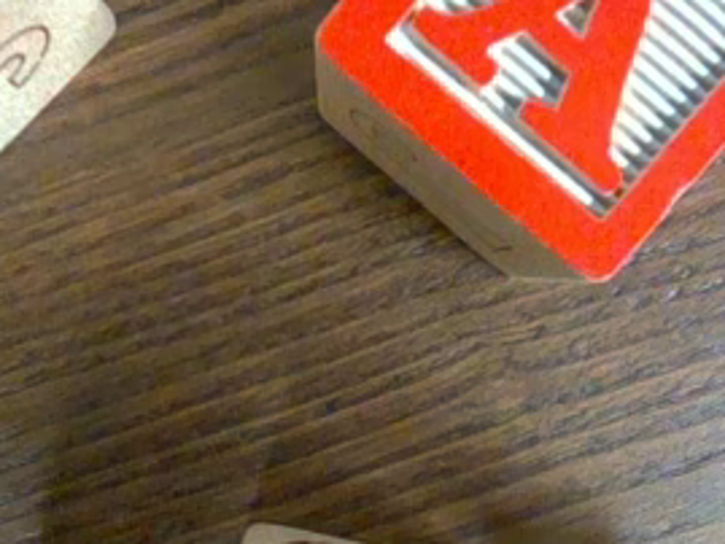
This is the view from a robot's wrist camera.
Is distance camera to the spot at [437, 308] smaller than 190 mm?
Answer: yes
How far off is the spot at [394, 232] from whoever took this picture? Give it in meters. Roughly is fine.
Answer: 0.10
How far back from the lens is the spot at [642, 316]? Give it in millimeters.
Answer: 102
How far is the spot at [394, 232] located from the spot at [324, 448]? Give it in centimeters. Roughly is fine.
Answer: 3
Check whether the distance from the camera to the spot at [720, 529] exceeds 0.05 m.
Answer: yes
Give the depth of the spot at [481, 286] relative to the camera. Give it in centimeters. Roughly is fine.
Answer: 10
